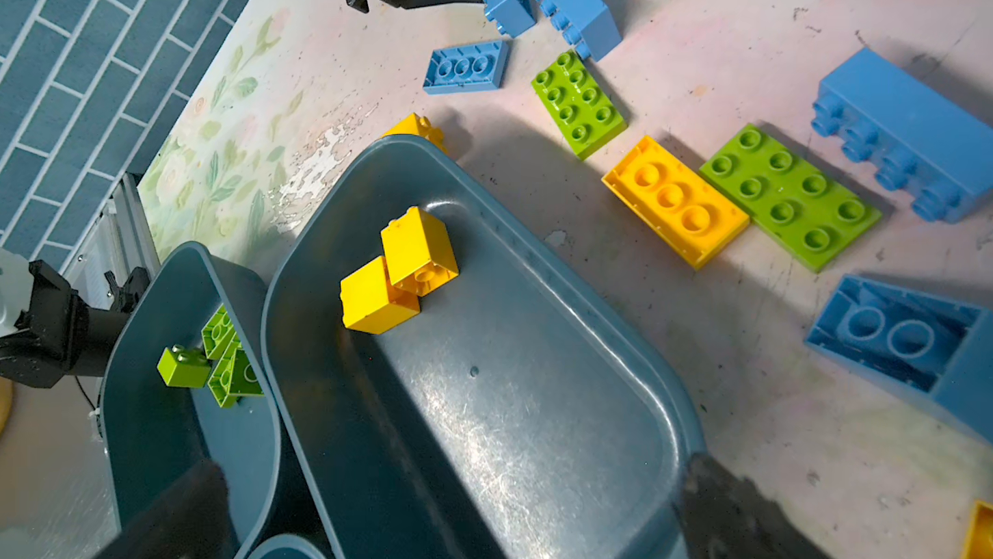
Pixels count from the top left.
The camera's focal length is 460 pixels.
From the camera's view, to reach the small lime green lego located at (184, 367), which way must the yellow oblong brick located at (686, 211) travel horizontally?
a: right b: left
b
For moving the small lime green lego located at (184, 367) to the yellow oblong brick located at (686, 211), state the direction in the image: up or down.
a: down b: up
b
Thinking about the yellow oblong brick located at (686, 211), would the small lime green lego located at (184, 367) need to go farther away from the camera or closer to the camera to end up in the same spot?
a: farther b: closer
b
